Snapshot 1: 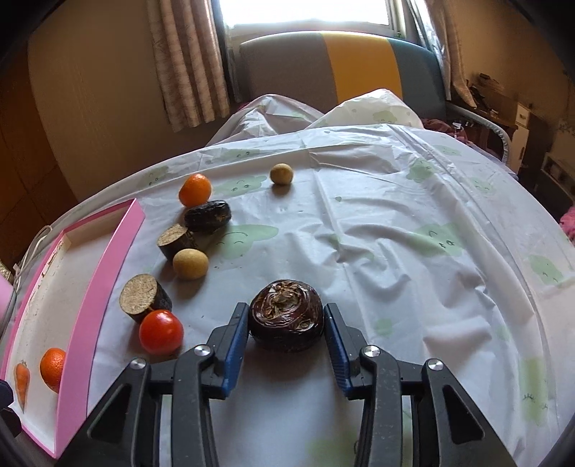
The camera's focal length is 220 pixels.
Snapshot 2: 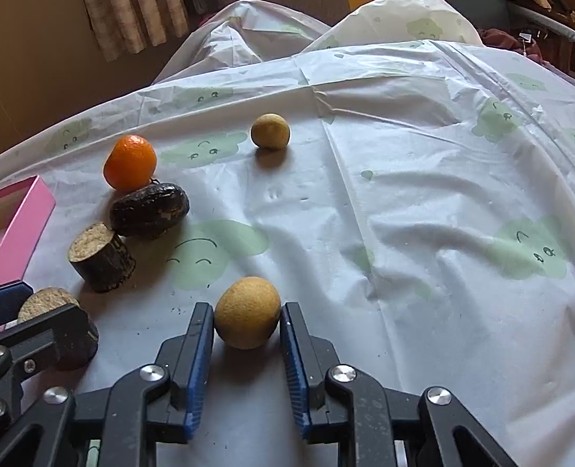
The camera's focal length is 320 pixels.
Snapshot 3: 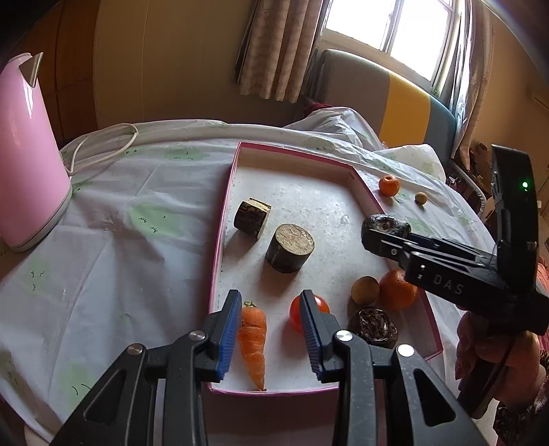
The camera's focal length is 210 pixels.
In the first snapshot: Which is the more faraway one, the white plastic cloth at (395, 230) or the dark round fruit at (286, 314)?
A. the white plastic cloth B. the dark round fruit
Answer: A
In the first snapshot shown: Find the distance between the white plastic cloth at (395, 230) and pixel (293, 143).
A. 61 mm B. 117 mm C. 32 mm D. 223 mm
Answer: D
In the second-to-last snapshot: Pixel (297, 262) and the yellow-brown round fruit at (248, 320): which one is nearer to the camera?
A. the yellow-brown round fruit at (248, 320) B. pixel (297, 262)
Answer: A
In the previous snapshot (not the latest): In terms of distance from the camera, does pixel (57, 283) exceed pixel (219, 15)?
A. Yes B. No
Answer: B
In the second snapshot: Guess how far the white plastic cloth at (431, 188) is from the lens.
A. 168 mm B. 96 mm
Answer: A
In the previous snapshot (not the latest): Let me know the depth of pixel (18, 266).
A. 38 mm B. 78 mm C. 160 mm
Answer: C
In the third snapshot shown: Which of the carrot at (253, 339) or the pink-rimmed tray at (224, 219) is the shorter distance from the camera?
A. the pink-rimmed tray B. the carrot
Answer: B
